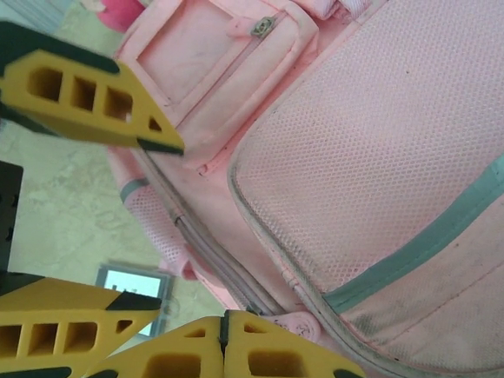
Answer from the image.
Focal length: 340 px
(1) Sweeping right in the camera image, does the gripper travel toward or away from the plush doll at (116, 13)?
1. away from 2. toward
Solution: 1.
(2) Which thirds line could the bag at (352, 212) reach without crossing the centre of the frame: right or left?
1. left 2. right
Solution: 2.
